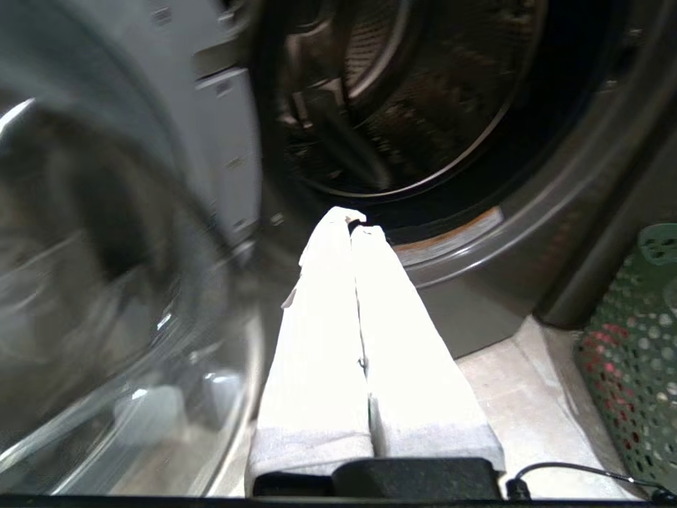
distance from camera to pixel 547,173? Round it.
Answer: about 26 in
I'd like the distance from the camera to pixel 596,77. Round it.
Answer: about 23 in
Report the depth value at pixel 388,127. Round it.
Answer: about 37 in
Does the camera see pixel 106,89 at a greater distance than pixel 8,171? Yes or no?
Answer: no
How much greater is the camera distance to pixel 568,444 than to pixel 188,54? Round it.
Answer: about 21 in
